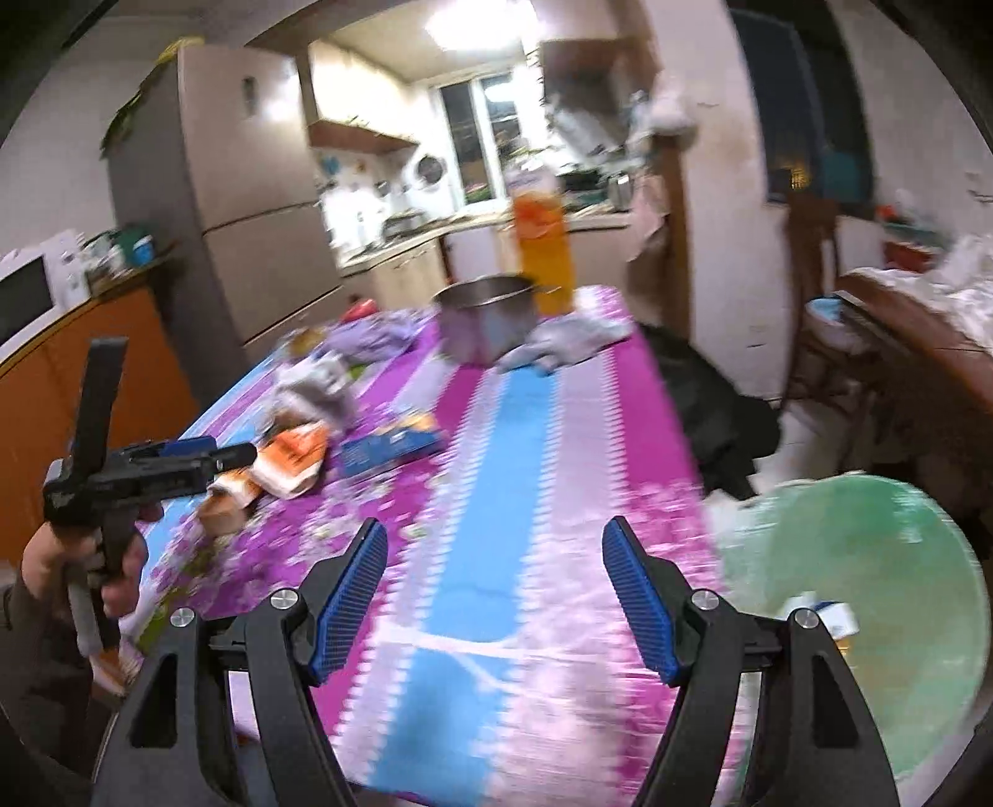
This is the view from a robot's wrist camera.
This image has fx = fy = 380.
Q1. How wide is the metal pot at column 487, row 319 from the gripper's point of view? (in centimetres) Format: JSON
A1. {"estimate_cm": 13}

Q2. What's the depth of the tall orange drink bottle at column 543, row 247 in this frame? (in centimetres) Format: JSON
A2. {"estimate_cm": 53}

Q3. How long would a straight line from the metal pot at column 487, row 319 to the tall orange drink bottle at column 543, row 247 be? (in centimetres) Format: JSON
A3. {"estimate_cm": 18}

